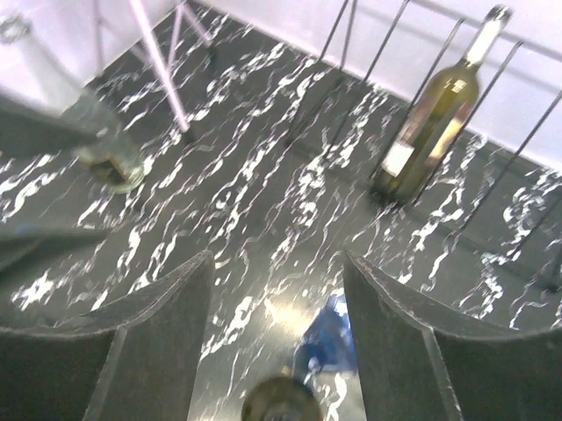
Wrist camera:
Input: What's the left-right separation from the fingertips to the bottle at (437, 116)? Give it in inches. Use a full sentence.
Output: Laterally, the bottle at (437, 116) lies away from the gripper tips by 8.9 inches right.
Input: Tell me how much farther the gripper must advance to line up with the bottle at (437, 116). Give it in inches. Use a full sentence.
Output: Depth-wise, along the approach, the bottle at (437, 116) lies in front of the fingers by 13.6 inches.
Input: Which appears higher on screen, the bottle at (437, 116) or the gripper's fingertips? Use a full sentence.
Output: In the picture, the bottle at (437, 116) appears higher than the gripper's fingertips.
